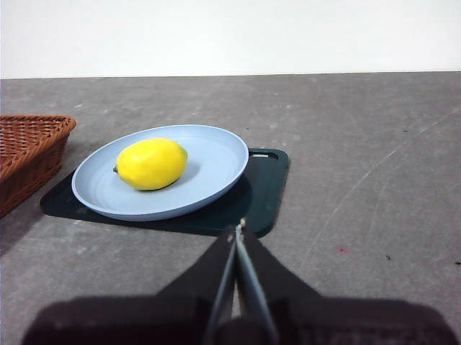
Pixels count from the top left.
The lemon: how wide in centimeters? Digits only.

7.3

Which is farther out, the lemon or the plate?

plate

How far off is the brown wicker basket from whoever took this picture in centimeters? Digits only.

35.6

